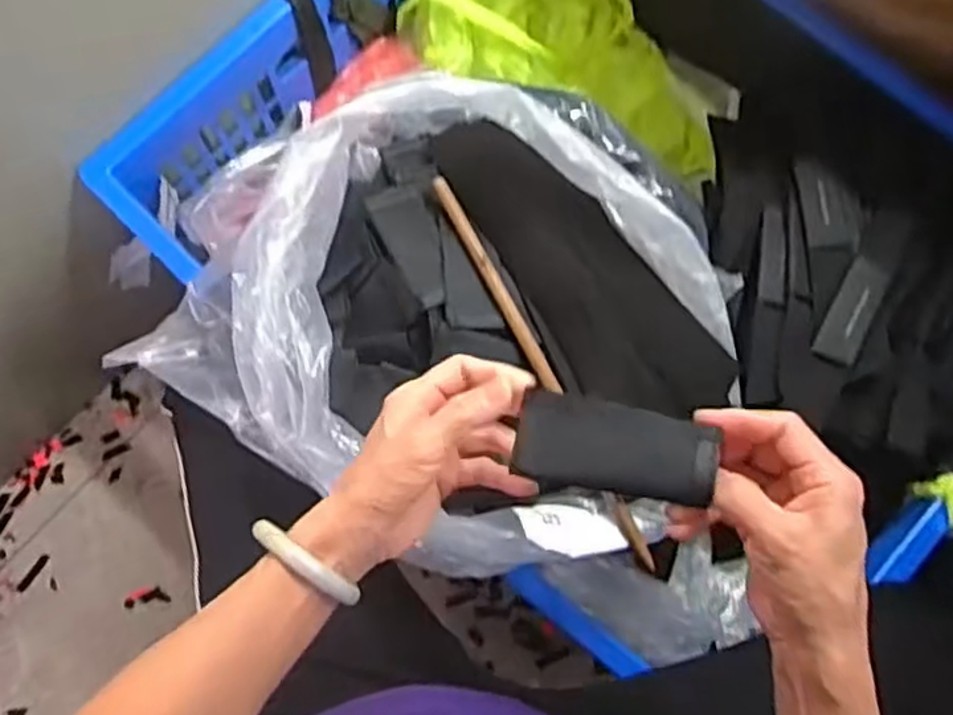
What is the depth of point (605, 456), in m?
0.441
